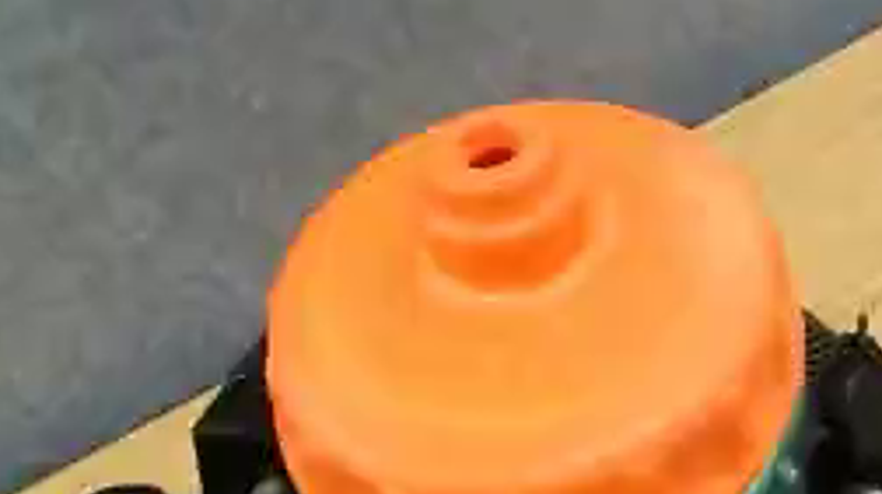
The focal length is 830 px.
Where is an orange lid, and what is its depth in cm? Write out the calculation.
Pixel: (533, 324)
Endpoints: (273, 414), (789, 285)
Apparent span = sqrt((789 - 273)**2 + (414 - 285)**2) = 532 px
Physical span ~ 6.4 cm
Distance from the camera = focal length * physical span / apparent span = 830 * 6.4 / 532 = 10.0 cm
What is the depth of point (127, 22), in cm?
32.7
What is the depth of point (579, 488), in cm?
8.6
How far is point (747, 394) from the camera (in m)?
0.090
